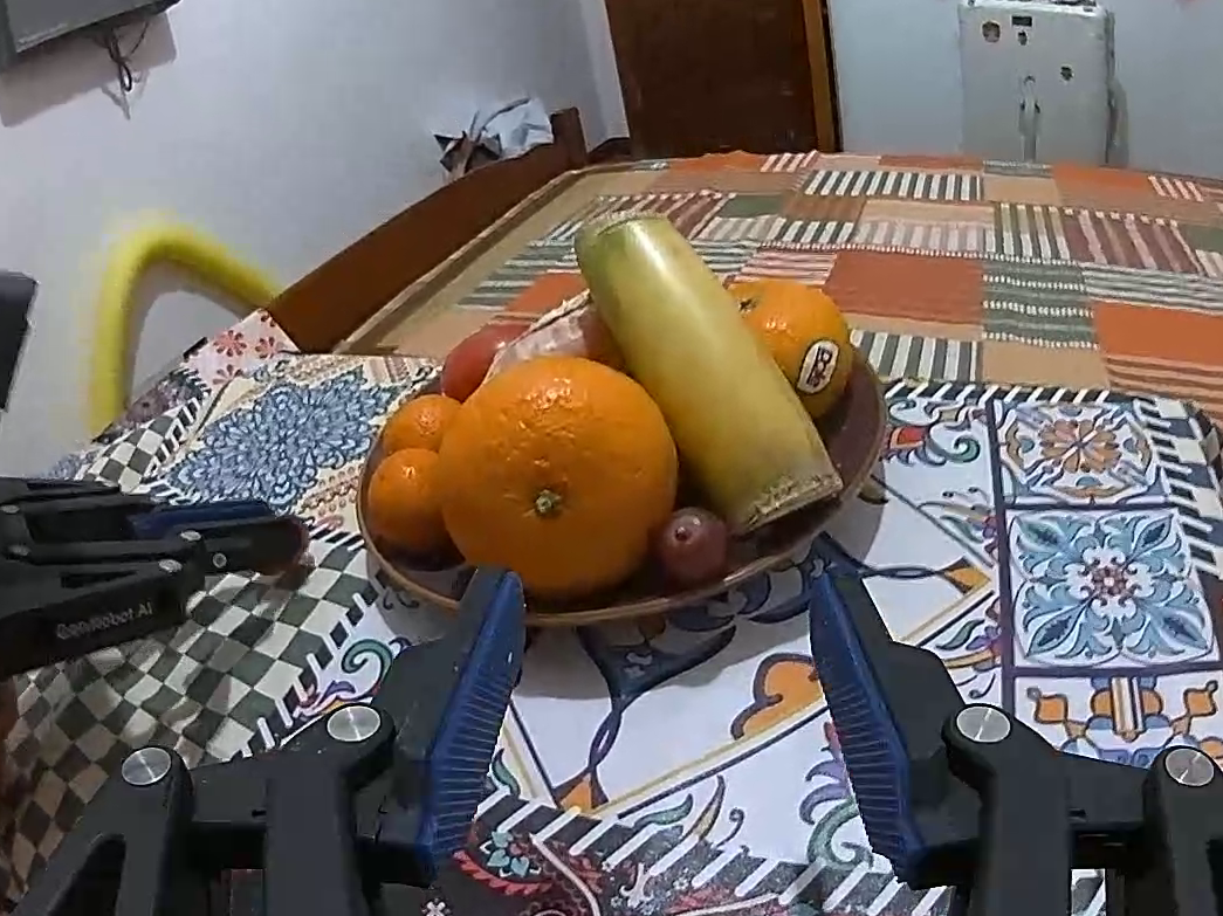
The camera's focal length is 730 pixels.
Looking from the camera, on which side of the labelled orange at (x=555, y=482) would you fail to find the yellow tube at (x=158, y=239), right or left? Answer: Right.
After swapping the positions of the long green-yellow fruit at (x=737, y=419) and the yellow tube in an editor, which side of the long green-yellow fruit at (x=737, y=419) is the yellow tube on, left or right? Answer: Right.
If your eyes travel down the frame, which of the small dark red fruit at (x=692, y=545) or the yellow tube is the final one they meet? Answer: The small dark red fruit.
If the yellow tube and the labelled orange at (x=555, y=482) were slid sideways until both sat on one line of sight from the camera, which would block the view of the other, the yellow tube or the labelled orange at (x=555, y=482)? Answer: The labelled orange.
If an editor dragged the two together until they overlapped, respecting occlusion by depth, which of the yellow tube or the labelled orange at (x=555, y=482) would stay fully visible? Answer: The labelled orange.
